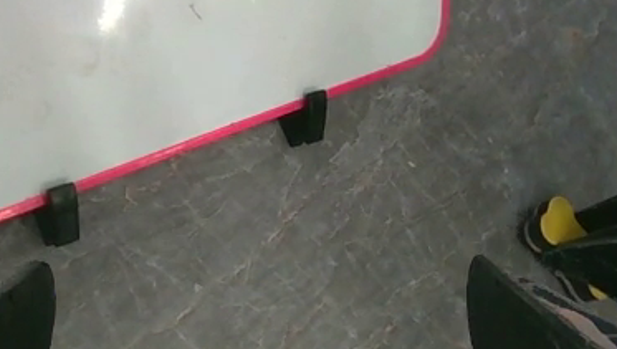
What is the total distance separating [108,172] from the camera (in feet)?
1.11

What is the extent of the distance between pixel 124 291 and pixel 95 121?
3.52 inches

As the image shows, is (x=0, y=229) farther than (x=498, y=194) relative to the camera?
No

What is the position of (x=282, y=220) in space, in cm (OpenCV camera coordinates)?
(-1.6, 2.7, 41.1)

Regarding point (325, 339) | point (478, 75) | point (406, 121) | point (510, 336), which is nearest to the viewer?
point (510, 336)

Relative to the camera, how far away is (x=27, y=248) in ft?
1.11

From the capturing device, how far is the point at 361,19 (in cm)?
41.2

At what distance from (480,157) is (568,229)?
0.07 meters

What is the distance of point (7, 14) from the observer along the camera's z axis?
0.28 metres

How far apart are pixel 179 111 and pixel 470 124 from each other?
229 millimetres

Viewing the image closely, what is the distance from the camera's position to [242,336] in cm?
37.9

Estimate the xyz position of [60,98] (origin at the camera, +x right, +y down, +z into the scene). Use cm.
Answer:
(-11.0, -3.4, 31.1)

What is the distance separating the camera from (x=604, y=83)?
0.58m

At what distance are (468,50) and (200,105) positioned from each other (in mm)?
240

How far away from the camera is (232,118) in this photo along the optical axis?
376mm

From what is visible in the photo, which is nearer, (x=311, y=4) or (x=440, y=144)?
(x=311, y=4)

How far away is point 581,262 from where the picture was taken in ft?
1.53

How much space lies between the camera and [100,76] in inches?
12.61

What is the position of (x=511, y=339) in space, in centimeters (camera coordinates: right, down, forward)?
(3.4, 2.8, 12.1)

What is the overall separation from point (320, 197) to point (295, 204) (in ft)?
0.06

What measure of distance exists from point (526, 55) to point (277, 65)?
0.25m

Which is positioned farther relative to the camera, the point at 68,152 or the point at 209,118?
the point at 209,118

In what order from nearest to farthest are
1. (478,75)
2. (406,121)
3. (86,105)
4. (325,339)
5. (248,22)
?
(86,105) → (248,22) → (325,339) → (406,121) → (478,75)
